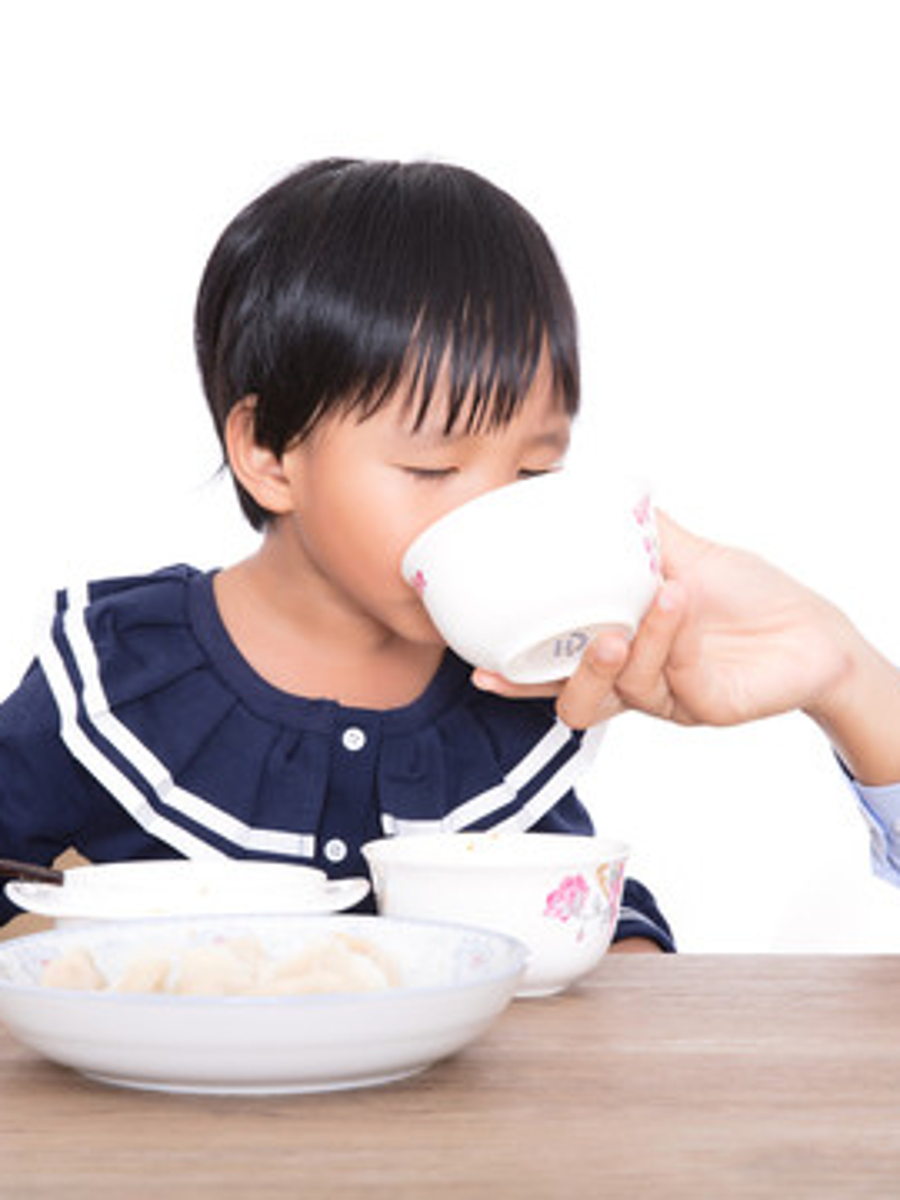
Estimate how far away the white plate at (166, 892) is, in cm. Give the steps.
Edge pixels: (6, 894), (369, 883)
Physical size ≈ 20.7 cm
Size in pixels = sqrt((369 - 6)^2 + (894 - 883)^2) = 363 px
Focal length ≈ 1830 px
Distance from the camera = focal length * physical size / size in pixels = 1830 * 20.7 / 363 = 104.4 cm
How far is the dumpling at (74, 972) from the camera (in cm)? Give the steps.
Edge pixels: (41, 978), (105, 978)
Physical size ≈ 2.8 cm
Size in pixels = 105 - 41 = 64 px
Distance from the camera = focal length * physical size / size in pixels = 1830 * 2.8 / 64 = 80.1 cm
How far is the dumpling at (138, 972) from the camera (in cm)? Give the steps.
Edge pixels: (117, 974), (170, 974)
Physical size ≈ 2.3 cm
Size in pixels = 170 - 117 = 53 px
Distance from the camera = focal length * physical size / size in pixels = 1830 * 2.3 / 53 = 79.4 cm
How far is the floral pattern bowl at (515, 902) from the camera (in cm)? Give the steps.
Edge pixels: (376, 907), (622, 907)
Physical size ≈ 13.3 cm
Size in pixels = 622 - 376 = 246 px
Distance from the camera = focal length * physical size / size in pixels = 1830 * 13.3 / 246 = 98.9 cm
